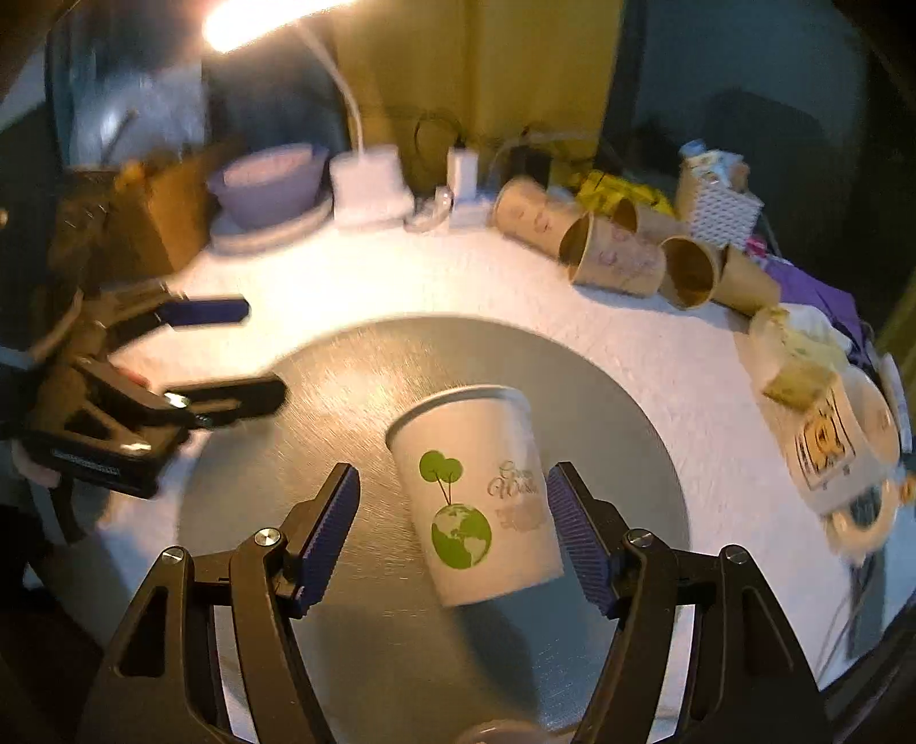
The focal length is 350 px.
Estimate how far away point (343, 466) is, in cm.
11.1
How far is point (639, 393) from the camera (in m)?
0.23
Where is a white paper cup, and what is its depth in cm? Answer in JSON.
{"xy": [478, 493], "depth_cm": 12.1}
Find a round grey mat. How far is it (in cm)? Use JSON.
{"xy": [355, 367], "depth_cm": 24.7}
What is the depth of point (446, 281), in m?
0.32
